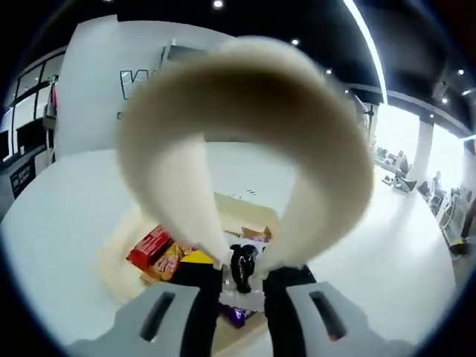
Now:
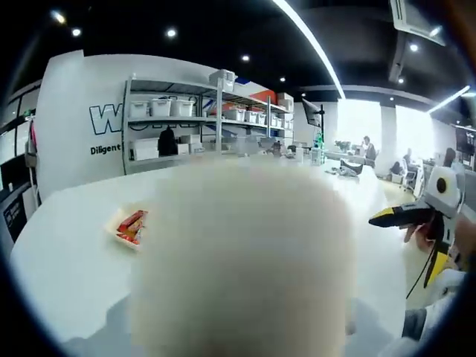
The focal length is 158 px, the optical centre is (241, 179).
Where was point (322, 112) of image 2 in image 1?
[371, 113]
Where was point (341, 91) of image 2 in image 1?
[385, 96]
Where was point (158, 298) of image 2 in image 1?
out of view
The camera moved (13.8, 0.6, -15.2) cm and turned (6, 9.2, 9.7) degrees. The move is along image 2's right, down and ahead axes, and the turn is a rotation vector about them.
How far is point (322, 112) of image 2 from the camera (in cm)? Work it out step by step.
Match in image 1: (371, 113)
Lens distortion: too large to triangulate
Depth ≈ 178.3 cm
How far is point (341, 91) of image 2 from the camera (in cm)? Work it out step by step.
Match in image 1: (385, 96)
Lens distortion: too large to triangulate
Depth ≈ 345.8 cm
